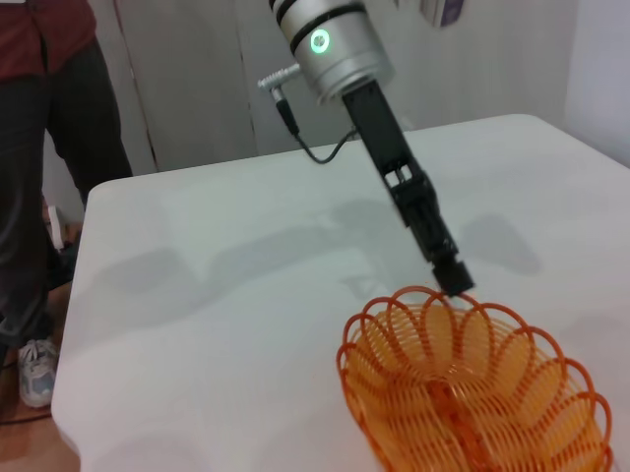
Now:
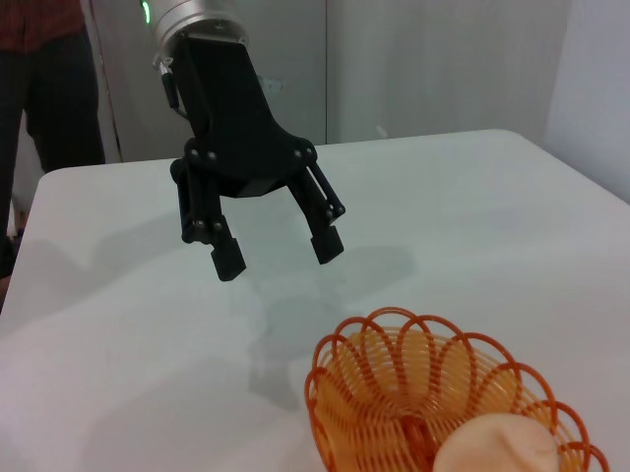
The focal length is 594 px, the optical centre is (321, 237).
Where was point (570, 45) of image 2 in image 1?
[583, 29]
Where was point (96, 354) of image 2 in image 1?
[155, 344]
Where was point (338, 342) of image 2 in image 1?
[366, 320]
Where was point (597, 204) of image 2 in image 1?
[615, 181]
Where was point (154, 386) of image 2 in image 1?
[207, 369]
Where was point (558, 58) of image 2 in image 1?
[572, 42]
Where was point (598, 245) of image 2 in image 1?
[617, 220]
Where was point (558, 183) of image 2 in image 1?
[578, 163]
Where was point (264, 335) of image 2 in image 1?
[302, 320]
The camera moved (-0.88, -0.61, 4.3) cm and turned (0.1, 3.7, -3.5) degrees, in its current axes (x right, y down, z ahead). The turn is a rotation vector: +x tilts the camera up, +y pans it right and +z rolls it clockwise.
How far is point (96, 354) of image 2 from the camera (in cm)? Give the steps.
Same point in image 1: (155, 344)
Lens distortion: small
Without the rotation = (155, 344) rotated by (-0.1, -3.7, 3.5) degrees = (106, 336)
Disparity in y = 336 - 354 = -18 px
Pixels from centre = 336 - 237 = 99 px
Depth = (focal length * move down - pixels from centre * move ahead) / disparity = (594 * (-0.61) - 99 * 4.3) / (-18) = (-362.34 - 425.7) / (-18) = -788.04 / (-18) = 43.8 cm
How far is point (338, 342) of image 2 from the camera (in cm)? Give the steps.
Same point in image 1: (366, 320)
Lens distortion: small
Without the rotation = (366, 320) rotated by (-0.1, -3.7, 3.5) degrees = (322, 322)
Disparity in y = 322 - 342 = -20 px
Pixels from centre = 322 - 237 = 85 px
Depth = (focal length * move down - pixels from centre * move ahead) / disparity = (594 * (-0.61) - 85 * 4.3) / (-20) = (-362.34 - 365.5) / (-20) = -727.84 / (-20) = 36.4 cm
